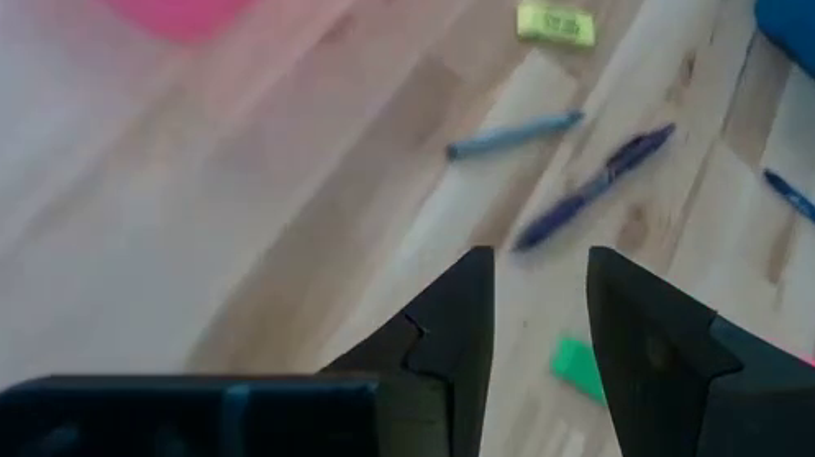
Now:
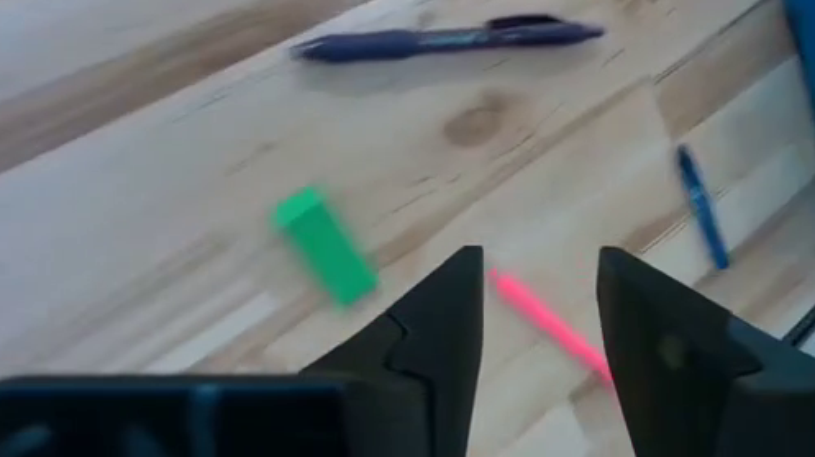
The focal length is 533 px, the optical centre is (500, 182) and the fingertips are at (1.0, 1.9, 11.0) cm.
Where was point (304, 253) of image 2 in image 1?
[583, 388]
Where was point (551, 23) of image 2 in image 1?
[641, 140]
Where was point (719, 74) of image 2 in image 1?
[756, 106]
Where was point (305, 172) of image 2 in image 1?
[555, 329]
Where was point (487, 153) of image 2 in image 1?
[650, 250]
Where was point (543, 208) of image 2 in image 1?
[705, 268]
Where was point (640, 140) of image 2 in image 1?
[736, 182]
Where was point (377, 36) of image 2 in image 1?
[550, 211]
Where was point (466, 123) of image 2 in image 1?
[627, 237]
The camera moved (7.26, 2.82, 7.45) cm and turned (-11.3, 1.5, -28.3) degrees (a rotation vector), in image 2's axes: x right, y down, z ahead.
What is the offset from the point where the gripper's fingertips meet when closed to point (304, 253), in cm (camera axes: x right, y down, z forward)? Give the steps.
Match in image 1: (583, 388)
Lens distortion: small
Without the rotation = (583, 388) rotated by (11.3, -1.5, 28.3) degrees = (488, 288)
Disparity in x = 488 - 304 = 184 px
Pixels from centre = 488 - 500 = -12 px
Depth = (focal length * move right - pixels from centre * move ahead) / disparity = (533 * 7.26 - (-12) * 7.45) / 184 = (3869.58 - (-89.4)) / 184 = 3958.98 / 184 = 21.5 cm
Right of the camera = (x - centre x) * depth / focal length = (304 - 500) * 21.5 / 533 = -7.9 cm
Down from the camera = (y - centre y) * depth / focal length = (253 - 182) * 21.5 / 533 = 2.9 cm
From the fingertips = (right, down, depth) - fingertips = (-7.9, 2.9, 21.5) - (1.0, 1.9, 11.0) = (-8.9, 1.0, 10.5) cm
Is that point where the fingertips would close? no
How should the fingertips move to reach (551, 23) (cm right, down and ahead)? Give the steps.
Match in image 1: (641, 140)
Lens distortion: small
Without the rotation = (641, 140) rotated by (11.3, -1.5, 28.3) degrees = (658, 107)
Disparity in x = 658 - 551 = 107 px
Pixels from centre = 658 - 500 = 158 px
Depth = (focal length * move right - pixels from centre * move ahead) / disparity = (533 * 7.26 - 158 * 7.45) / 107 = (3869.58 - 1177.1) / 107 = 2692.48 / 107 = 25.2 cm
Right of the camera = (x - centre x) * depth / focal length = (551 - 500) * 25.2 / 533 = 2.4 cm
Down from the camera = (y - centre y) * depth / focal length = (23 - 182) * 25.2 / 533 = -7.5 cm
From the fingertips = (right, down, depth) - fingertips = (2.4, -7.5, 25.2) - (1.0, 1.9, 11.0) = (1.4, -9.4, 14.2) cm
Is that point where the fingertips would close? no
